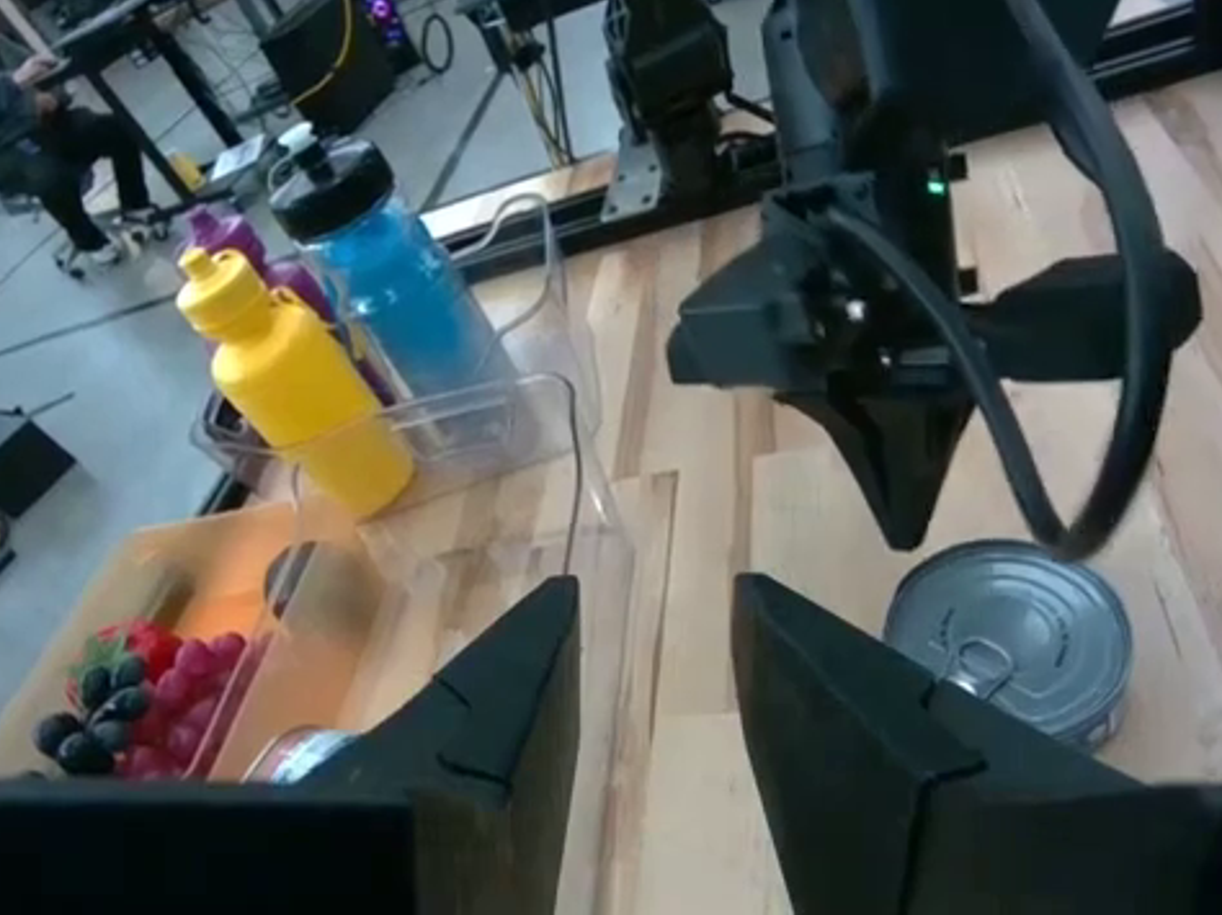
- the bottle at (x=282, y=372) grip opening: 2.7 inches
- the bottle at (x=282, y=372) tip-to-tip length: 7.4 inches
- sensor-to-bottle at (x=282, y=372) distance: 19.3 inches
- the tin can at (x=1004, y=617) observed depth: 12.5 inches
